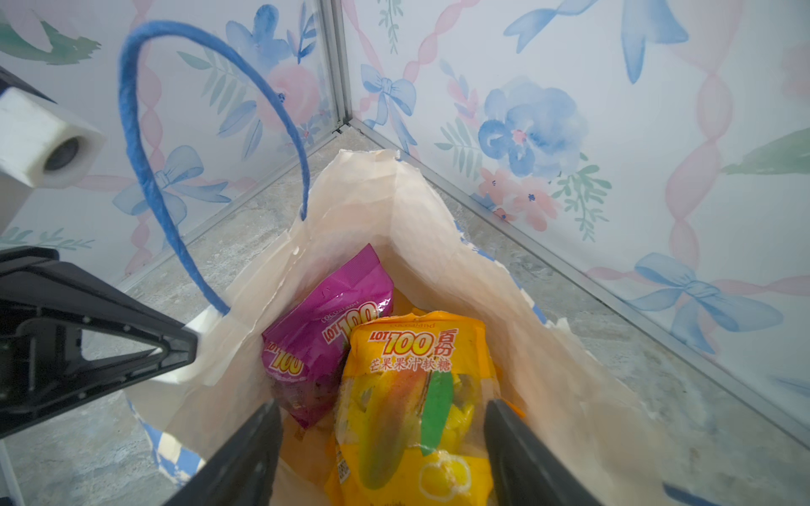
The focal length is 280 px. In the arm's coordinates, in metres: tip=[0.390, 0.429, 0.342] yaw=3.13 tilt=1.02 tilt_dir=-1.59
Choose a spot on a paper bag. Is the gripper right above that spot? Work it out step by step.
Paper bag: at (395, 219)
Where the gripper would land: (386, 430)
Gap right in the image ≈ 0.007 m
Gap up in the image ≈ 0.173 m
Image right, in the arm's axes = (cos(yaw), sin(yaw)) = (cos(3.13), sin(3.13)) = (-1.000, 0.012)
Image up, in the arm's axes = (-sin(yaw), cos(yaw)) = (-0.012, -1.000)
Move = gap right · image right + gap up · image up = 0.007 · (-1.000, 0.012) + 0.173 · (-0.012, -1.000) = (-0.009, -0.173) m
New position = tip + move = (0.390, 0.429) + (-0.009, -0.173) = (0.381, 0.256) m
Length of the move = √((-0.009)² + (-0.173)²) = 0.173 m
Lined up (within 0.02 m)? 0.173 ≥ 0.02, so no
